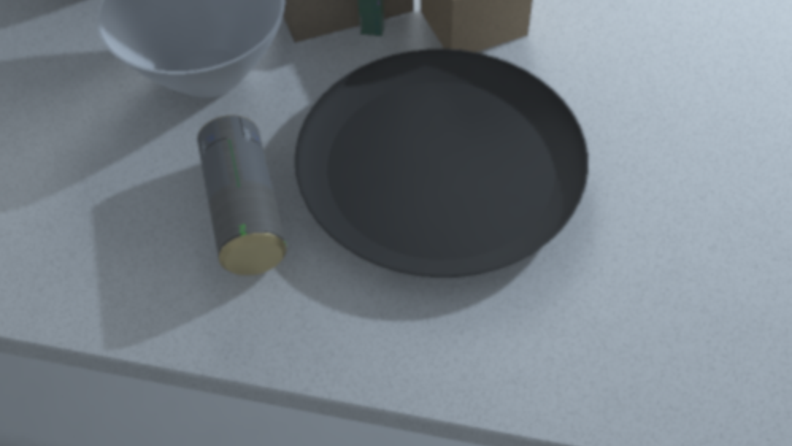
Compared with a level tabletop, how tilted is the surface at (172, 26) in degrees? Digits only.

55

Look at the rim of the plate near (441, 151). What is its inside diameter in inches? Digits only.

10

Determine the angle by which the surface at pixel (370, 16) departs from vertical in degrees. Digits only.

0

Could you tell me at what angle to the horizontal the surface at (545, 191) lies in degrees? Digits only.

2

